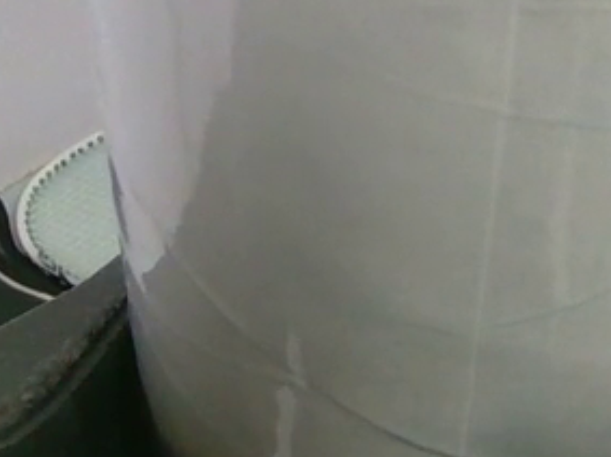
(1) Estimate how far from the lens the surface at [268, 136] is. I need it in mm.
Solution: around 63 mm
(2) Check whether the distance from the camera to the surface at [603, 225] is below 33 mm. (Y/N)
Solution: N
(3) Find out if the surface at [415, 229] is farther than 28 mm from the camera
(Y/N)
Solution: Y
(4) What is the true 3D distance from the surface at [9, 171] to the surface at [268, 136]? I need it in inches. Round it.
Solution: around 27 in
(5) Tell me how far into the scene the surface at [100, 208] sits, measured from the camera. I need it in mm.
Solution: around 651 mm
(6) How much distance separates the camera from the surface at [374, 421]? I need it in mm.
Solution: around 76 mm
